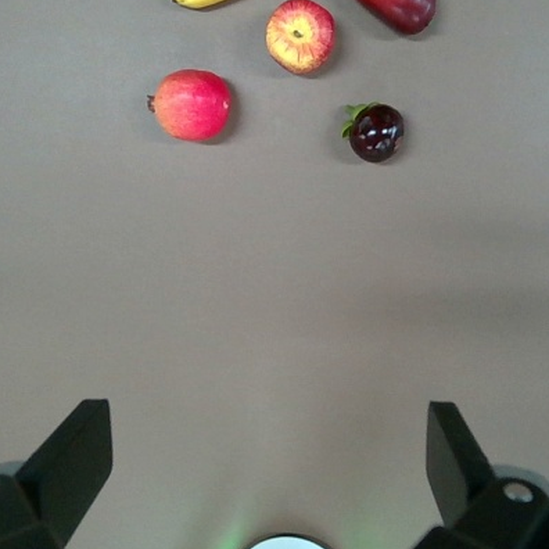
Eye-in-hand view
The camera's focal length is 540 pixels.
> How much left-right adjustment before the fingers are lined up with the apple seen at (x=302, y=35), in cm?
Roughly 1 cm to the right for the apple seen at (x=302, y=35).
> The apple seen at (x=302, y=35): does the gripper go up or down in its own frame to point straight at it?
In the gripper's own frame, the vertical direction toward the apple seen at (x=302, y=35) is up.
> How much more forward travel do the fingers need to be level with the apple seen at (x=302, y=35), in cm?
Approx. 39 cm.
